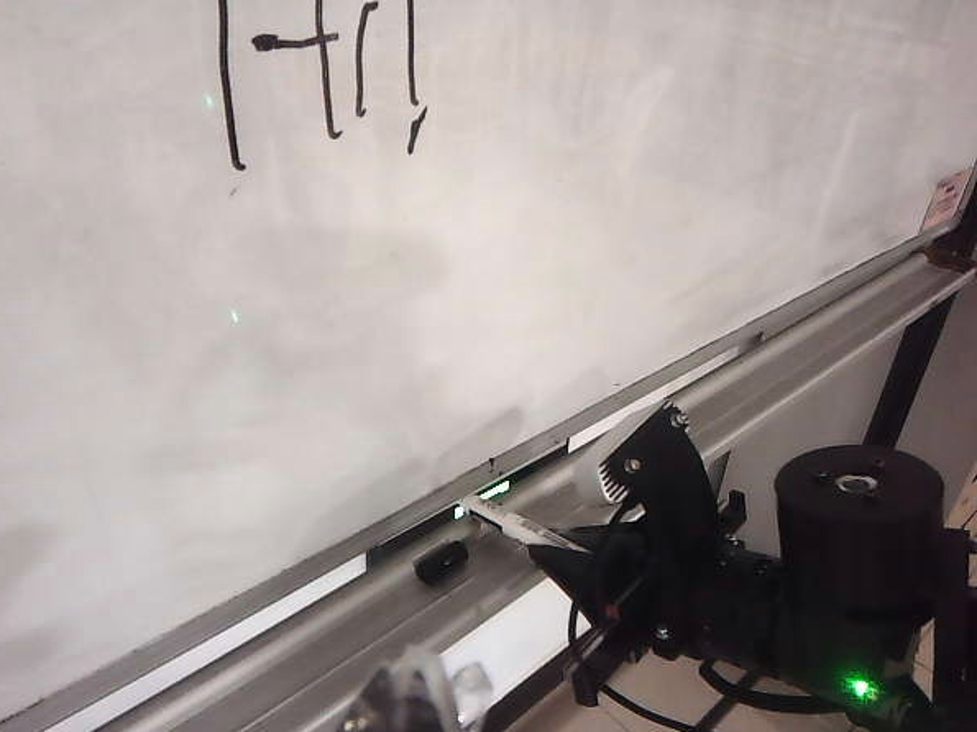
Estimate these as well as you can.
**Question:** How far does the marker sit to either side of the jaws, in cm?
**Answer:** right 3.3

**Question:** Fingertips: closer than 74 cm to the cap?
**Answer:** Yes.

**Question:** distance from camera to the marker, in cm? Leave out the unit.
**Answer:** 47.4

